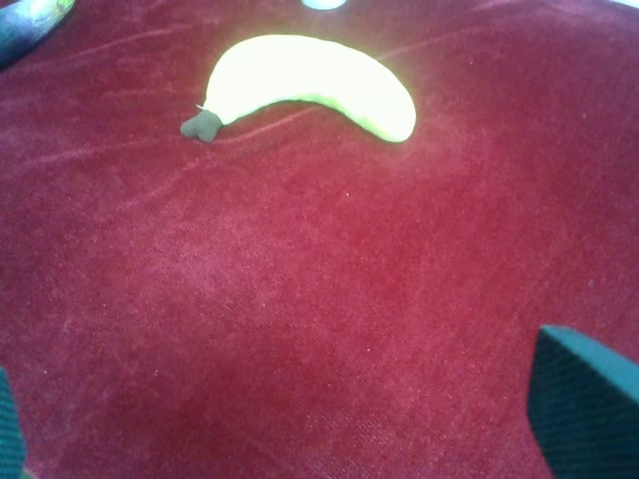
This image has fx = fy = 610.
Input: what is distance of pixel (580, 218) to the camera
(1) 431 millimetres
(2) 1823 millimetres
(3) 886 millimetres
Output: 1
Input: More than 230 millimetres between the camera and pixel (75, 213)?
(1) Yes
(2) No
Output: 1
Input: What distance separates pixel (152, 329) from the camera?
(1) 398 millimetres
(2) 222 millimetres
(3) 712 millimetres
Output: 1
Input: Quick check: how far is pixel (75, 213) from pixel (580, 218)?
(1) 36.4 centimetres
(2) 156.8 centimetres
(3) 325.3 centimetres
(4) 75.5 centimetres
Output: 1
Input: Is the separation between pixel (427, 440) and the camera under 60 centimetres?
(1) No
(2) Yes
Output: 2
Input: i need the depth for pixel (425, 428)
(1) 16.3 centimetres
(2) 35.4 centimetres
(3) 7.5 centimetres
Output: 2
